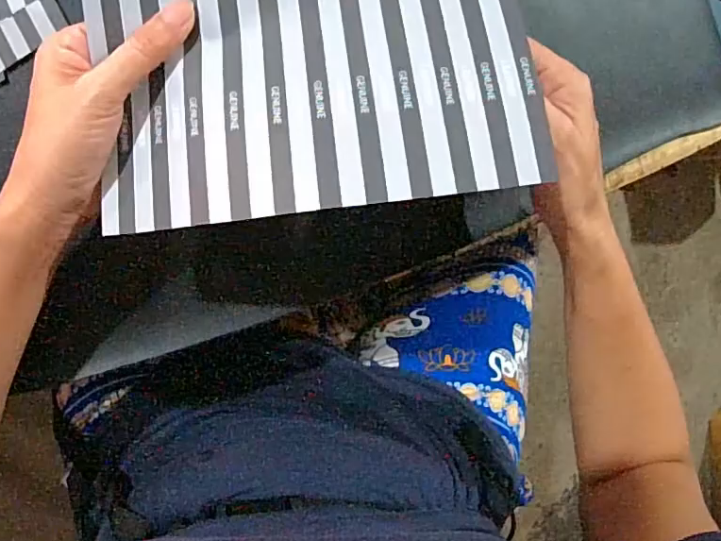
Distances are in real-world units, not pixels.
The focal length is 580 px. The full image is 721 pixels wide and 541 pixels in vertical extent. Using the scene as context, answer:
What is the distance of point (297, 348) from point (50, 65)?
288mm

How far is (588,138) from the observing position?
28.6 centimetres

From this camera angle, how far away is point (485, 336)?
51.2cm

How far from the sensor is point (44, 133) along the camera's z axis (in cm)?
22.8

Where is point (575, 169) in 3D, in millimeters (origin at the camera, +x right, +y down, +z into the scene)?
(113, -48, 284)

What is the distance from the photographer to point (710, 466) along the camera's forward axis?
1608 mm

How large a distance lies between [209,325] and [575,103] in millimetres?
247

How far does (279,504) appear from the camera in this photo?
13.36 inches

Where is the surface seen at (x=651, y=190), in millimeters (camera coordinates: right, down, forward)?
(795, -179, 1424)

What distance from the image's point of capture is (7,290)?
24.3cm

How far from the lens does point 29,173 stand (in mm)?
229

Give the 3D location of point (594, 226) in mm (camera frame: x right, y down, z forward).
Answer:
(130, -20, 303)

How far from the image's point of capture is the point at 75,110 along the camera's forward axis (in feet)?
0.738

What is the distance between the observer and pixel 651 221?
55.88 inches
